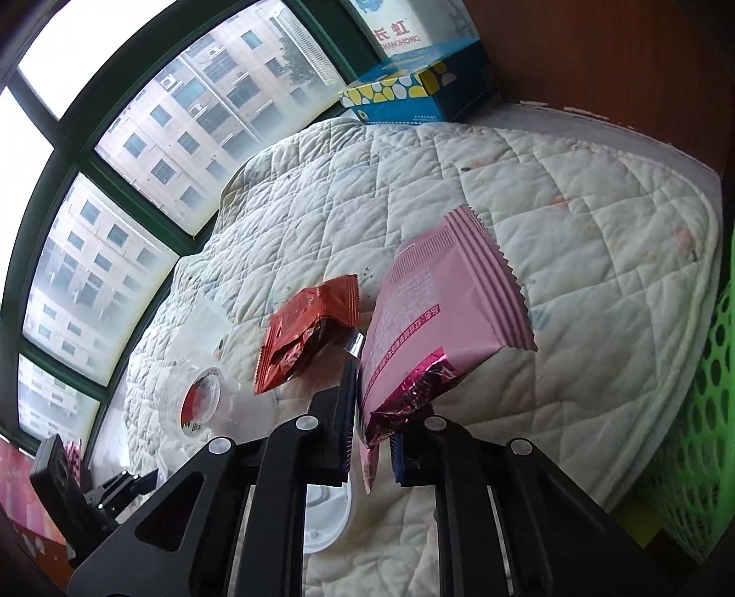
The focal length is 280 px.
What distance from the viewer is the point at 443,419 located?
0.080 m

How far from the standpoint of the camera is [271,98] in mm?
530

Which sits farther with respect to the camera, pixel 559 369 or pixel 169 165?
pixel 169 165

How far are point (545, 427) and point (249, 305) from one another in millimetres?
315

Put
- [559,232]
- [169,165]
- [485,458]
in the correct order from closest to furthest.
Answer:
[485,458]
[559,232]
[169,165]

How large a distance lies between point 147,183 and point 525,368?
746 mm

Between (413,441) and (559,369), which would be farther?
(559,369)

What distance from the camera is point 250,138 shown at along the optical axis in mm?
562

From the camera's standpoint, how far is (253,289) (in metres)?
0.329

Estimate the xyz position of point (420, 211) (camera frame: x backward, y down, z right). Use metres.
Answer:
(-0.245, -0.076, 0.045)

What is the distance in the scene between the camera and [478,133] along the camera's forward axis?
26.2 cm

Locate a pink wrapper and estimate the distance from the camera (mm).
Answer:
(441, 322), 68 mm

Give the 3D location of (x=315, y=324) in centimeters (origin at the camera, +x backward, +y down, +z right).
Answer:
(-18.5, 1.9, -3.6)

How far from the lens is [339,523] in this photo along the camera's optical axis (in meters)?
0.138

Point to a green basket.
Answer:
(708, 413)

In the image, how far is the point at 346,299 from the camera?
0.663 feet

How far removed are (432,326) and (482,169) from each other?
0.733 ft

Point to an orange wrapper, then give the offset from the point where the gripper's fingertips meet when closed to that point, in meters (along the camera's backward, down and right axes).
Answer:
(308, 331), offset (-0.058, -0.013, -0.042)

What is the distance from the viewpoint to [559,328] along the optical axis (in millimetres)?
135

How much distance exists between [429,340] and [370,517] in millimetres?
139
